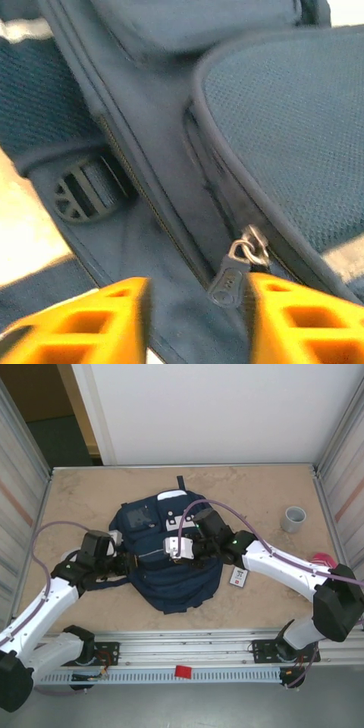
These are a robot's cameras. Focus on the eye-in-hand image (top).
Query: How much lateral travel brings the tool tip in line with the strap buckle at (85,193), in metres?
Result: left 0.064 metres
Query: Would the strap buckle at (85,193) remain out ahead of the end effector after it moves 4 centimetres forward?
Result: yes
